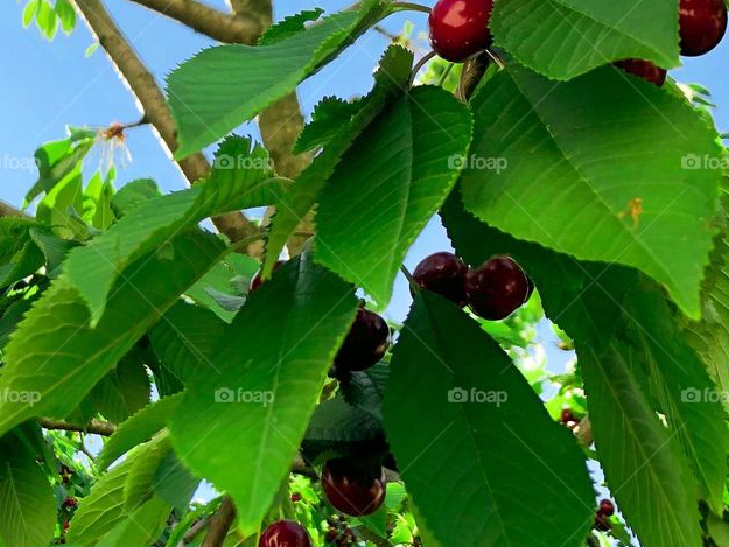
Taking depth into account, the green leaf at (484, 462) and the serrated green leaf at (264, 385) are 8.9 cm apart.
